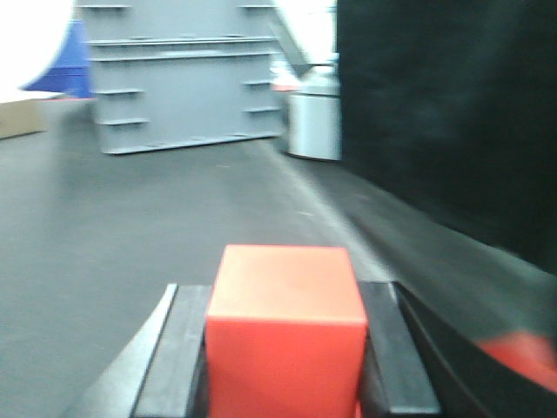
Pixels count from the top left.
1. Using depth, how far is the point @ (285, 314) from the spot at (197, 178)? Roughly is fine.
30 inches
2. I need to know which is nearer the camera, the spot at (175, 315) or the spot at (242, 124).
the spot at (175, 315)
3. I'd like the distance from the camera to the point @ (285, 314). Roughly is fine.
4 inches
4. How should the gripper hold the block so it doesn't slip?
Grip it firmly and evenly on two opposite sides, keeping it level while moving.
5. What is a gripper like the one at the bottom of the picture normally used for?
It is used for grasping objects so they can be picked up and moved.
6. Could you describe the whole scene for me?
A reddish-orange block sits between dark gripper fingers at the bottom of the view, above a dark grey surface. Behind it are a large ribbed grey panel-like object and a pale grey container, with something blue and a bit of brown off to the left. A black area fills much of the right side.
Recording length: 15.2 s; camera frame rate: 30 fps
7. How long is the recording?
15.2 s
8. I'd like the distance from the camera to the spot at (57, 210). Roughly is fine.
27 inches
